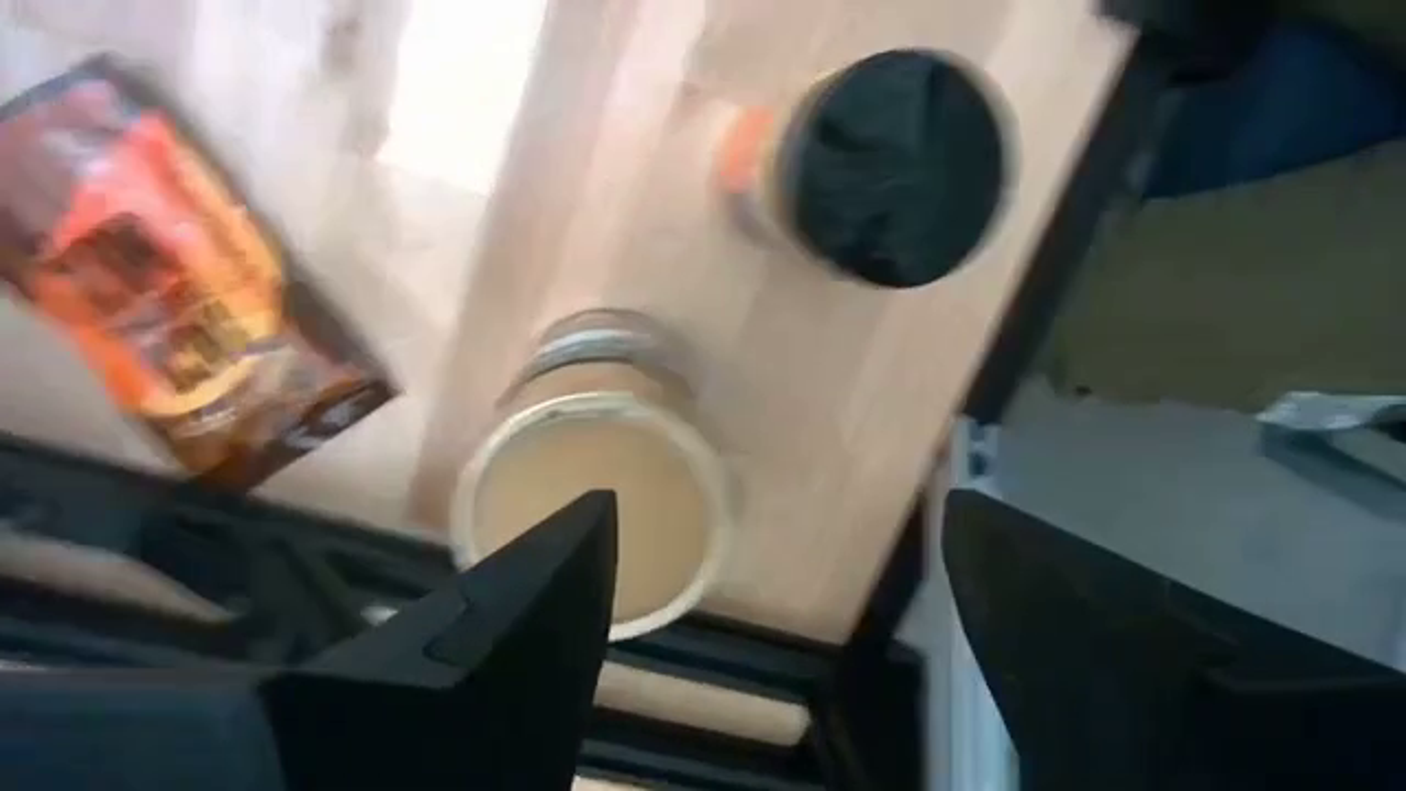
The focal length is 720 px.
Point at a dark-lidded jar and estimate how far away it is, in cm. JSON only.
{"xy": [893, 163], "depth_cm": 13.3}
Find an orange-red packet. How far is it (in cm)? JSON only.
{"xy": [190, 277], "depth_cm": 21.8}
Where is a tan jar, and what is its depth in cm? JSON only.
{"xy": [657, 497], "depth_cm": 15.0}
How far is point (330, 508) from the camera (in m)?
0.257
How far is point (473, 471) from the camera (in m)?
0.142
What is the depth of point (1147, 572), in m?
0.074
